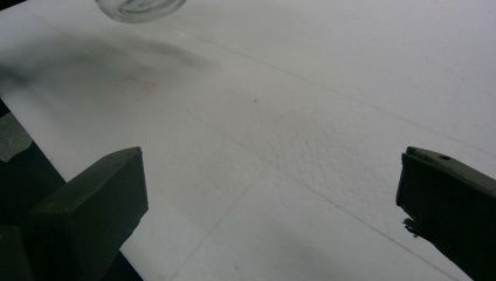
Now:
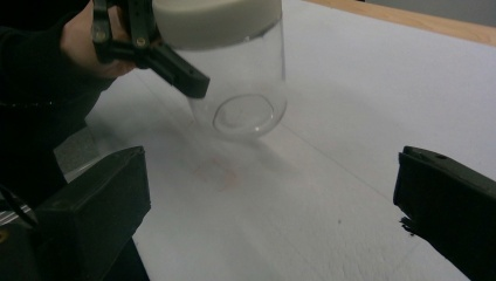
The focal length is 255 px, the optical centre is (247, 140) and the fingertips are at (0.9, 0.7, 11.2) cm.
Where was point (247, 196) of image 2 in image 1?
[168, 98]
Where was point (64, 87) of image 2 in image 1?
out of view
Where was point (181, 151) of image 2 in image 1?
[97, 75]
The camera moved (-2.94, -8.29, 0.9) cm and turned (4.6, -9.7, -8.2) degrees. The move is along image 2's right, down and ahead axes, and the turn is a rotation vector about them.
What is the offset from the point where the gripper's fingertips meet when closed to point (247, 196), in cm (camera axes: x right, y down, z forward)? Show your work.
Match in image 1: (168, 98)
Lens distortion: small
Corrected for the turn = (168, 98) rotated by (-4.6, 9.7, 8.2) degrees = (219, 113)
Disparity in y = 113 - 196 = -83 px
Pixels from centre = 113 - 140 = -27 px
Depth = (focal length * move down - pixels from centre * move ahead) / disparity = (255 * (-8.29) - (-27) * 0.9) / (-83) = (-2113.95 - (-24.3)) / (-83) = -2089.65 / (-83) = 25.2 cm
Right of the camera = (x - centre x) * depth / focal length = (247 - 247) * 25.2 / 255 = 0.0 cm
Down from the camera = (y - centre y) * depth / focal length = (196 - 140) * 25.2 / 255 = 5.5 cm
Offset = (right, down, depth) - fingertips = (0.0, 5.5, 25.2) - (0.9, 0.7, 11.2) = (-0.9, 4.8, 14.0) cm
Would closing now pinch that exact spot? no
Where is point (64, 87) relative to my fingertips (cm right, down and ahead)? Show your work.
Match in image 1: out of view, so can't triangulate
Depth ~ 27.0 cm
Right of the camera ~ -19.5 cm
Down from the camera ~ -5.7 cm
Offset = (right, down, depth) - fingertips = (-19.5, -5.7, 27.0) - (0.9, 0.7, 11.2) = (-20.4, -6.4, 15.8) cm
Would closing now pinch that exact spot? no
